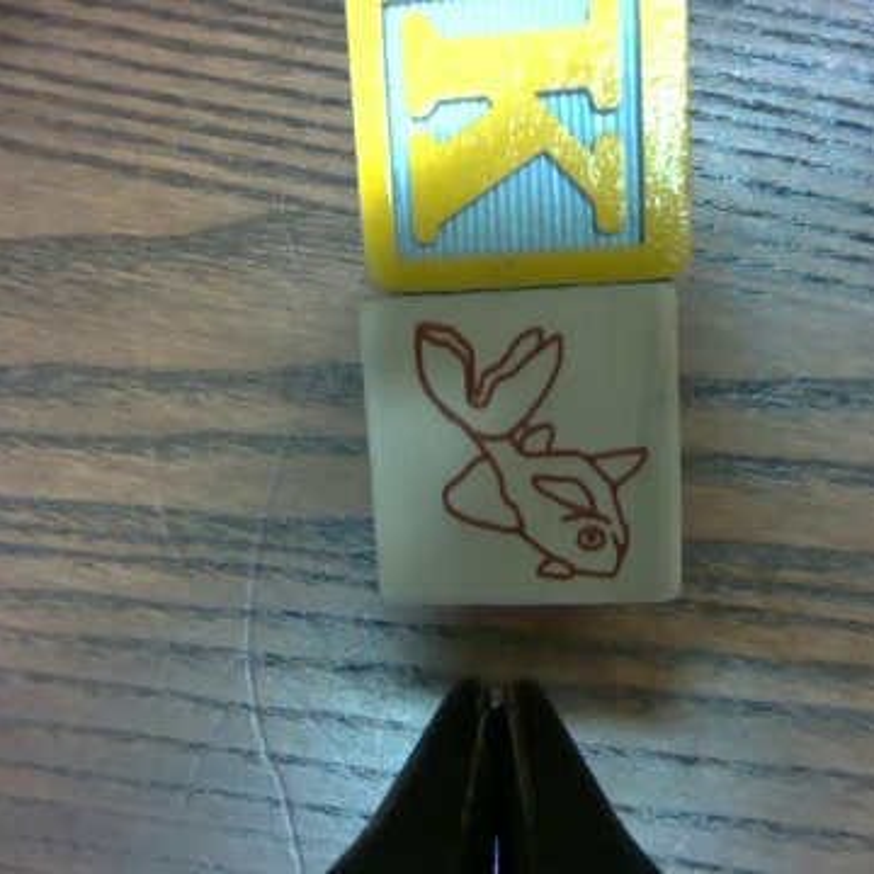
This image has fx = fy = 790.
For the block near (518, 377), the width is 2.9 cm.
